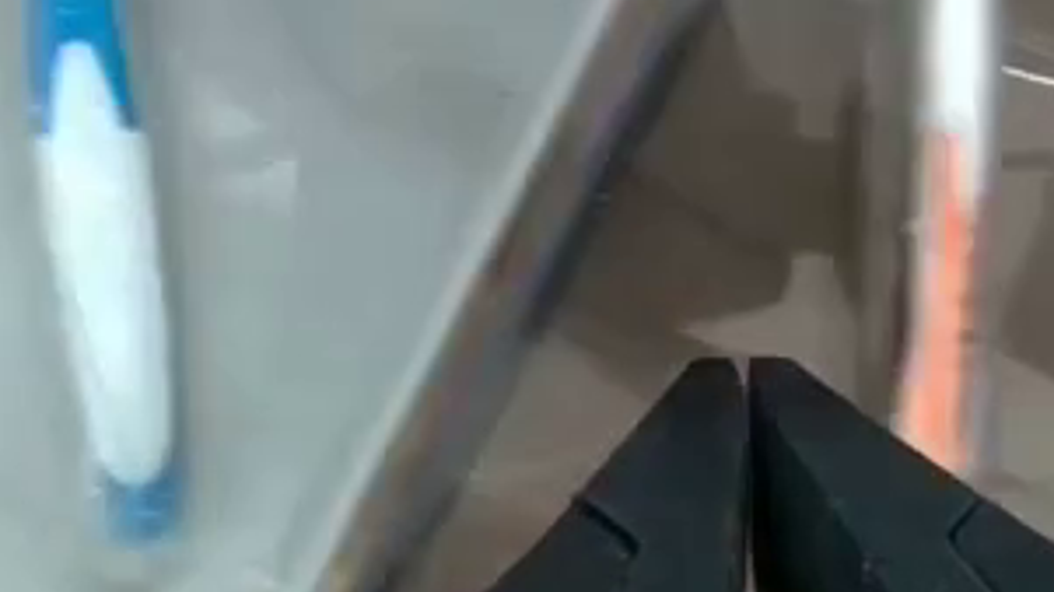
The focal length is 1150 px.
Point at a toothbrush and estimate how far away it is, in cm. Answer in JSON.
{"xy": [92, 159], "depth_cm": 15.5}
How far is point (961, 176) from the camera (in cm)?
14.6
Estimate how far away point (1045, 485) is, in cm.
17.7
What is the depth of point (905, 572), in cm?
6.7
